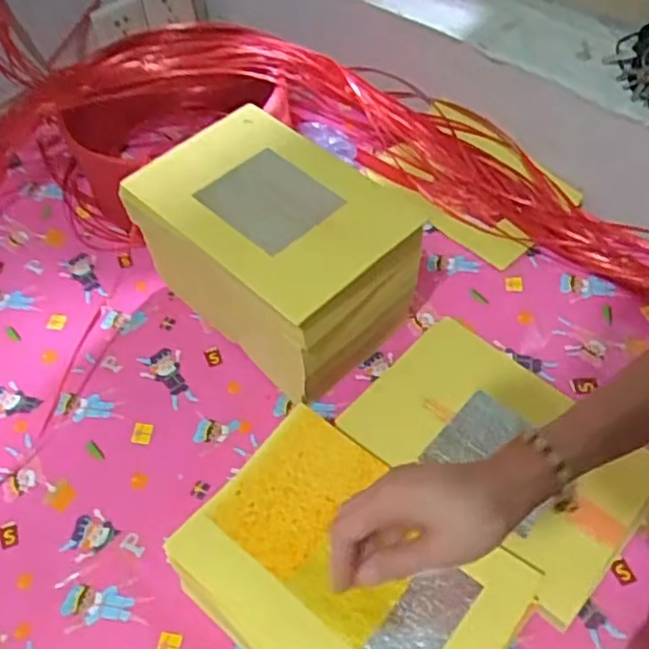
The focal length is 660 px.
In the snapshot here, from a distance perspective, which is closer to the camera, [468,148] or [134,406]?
[134,406]

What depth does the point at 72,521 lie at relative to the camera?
0.590 meters

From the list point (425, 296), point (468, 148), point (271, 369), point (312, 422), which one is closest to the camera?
point (312, 422)

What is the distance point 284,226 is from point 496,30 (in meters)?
0.418

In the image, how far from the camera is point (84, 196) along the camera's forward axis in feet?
2.772

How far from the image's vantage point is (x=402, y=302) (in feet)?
2.084

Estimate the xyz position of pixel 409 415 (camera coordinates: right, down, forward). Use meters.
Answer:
(0.076, 0.081, 0.585)

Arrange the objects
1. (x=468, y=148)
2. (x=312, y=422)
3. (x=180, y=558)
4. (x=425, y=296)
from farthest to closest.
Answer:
(x=468, y=148), (x=425, y=296), (x=312, y=422), (x=180, y=558)

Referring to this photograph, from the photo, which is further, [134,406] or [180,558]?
[134,406]

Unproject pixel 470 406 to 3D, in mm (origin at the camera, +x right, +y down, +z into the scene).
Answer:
(129, 73, 583)

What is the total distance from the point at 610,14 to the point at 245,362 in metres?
0.583

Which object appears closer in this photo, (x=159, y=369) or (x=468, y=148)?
(x=159, y=369)

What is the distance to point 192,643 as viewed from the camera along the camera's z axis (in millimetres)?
527

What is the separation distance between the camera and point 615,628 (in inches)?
20.41

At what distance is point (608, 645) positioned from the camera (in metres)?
0.510

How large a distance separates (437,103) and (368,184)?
339mm

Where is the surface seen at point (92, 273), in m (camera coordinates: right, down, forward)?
(-0.270, -0.059, 0.765)

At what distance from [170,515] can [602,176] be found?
58.2 centimetres

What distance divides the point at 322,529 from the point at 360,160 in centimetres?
50.7

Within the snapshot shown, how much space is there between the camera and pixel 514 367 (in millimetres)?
609

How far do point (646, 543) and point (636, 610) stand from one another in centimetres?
6.0

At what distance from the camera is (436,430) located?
58.3 cm

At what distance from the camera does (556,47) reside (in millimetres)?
761
